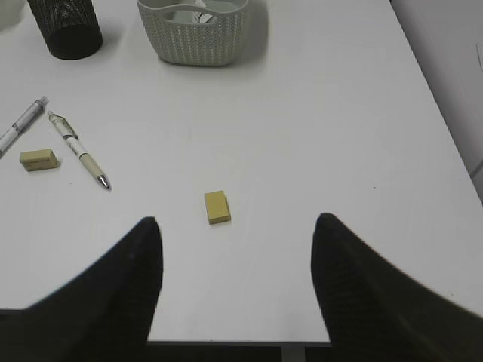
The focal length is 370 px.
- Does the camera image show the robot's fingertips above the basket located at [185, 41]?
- no
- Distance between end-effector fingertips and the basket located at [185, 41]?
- ~42.1 cm
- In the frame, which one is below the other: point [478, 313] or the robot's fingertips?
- point [478, 313]
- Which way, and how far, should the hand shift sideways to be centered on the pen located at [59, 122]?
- left: 21.0 cm
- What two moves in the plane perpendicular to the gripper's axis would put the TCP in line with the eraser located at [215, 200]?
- left: 2.1 cm, then down: 11.6 cm
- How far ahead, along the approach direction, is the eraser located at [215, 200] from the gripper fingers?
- ~23.3 cm
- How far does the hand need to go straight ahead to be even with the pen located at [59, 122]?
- ~33.6 cm
